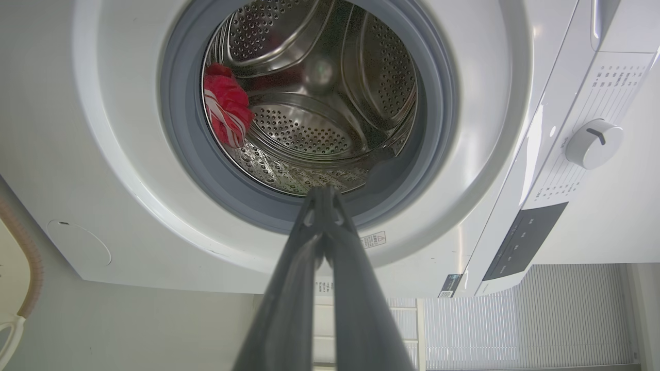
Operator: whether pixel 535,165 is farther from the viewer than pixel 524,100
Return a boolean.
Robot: True
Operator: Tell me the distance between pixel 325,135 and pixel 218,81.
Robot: Best guess: 33.6 centimeters.
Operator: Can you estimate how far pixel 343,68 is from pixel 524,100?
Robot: It comes to 44.0 centimeters.
